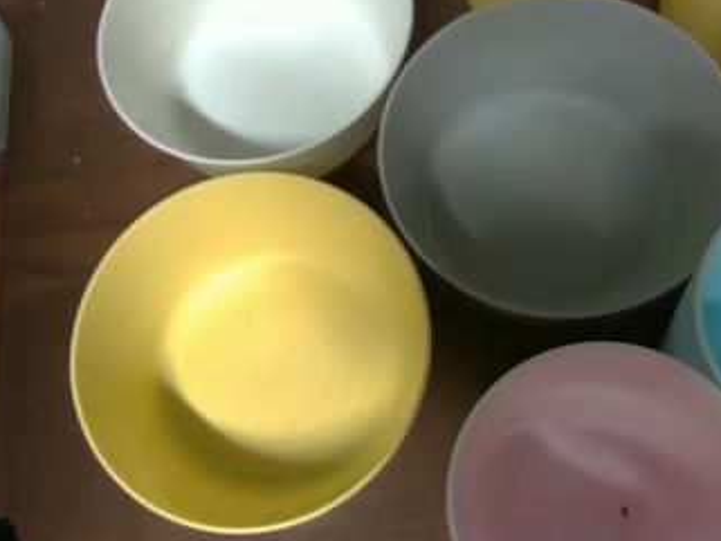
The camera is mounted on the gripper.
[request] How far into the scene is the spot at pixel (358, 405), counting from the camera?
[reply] 265 mm
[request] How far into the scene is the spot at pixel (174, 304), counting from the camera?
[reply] 275 mm
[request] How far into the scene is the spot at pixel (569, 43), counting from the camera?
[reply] 275 mm
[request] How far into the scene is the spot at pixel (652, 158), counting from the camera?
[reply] 280 mm
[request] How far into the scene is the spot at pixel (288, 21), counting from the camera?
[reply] 324 mm
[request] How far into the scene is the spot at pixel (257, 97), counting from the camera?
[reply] 315 mm
